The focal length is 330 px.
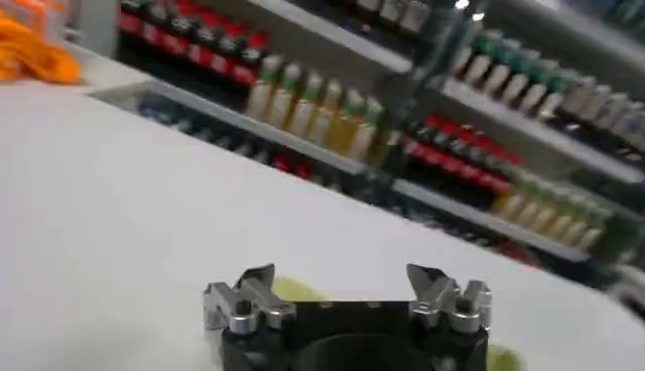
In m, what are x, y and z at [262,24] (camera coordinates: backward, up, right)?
(-1.239, 0.618, -0.228)

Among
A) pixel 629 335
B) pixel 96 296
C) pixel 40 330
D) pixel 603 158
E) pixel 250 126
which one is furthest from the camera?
pixel 603 158

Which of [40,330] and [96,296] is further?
[96,296]

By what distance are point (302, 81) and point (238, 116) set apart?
239 mm

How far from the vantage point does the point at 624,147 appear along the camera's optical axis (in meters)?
1.222

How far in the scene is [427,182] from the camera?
3.970ft

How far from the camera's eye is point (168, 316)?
256 millimetres

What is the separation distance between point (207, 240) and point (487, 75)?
111.0cm

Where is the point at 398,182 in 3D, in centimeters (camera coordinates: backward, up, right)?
(-115.6, 2.4, 26.1)

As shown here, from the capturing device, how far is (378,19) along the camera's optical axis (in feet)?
3.388

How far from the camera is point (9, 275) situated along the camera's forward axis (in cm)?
23.1

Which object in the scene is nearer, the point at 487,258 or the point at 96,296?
the point at 96,296

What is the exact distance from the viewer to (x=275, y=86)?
1.067 m

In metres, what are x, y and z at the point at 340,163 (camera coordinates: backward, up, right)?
(-1.123, 0.088, 0.056)

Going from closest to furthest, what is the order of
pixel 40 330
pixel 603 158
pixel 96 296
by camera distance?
pixel 40 330, pixel 96 296, pixel 603 158

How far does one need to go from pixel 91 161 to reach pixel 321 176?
95.9cm

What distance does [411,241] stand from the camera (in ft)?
1.908

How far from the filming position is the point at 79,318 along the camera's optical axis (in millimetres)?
225

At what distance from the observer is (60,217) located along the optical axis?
297 millimetres

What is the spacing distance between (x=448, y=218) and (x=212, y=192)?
48.45 inches

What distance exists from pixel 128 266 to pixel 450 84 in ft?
3.412

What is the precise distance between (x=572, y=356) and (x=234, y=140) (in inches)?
44.37

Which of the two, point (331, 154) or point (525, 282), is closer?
point (525, 282)
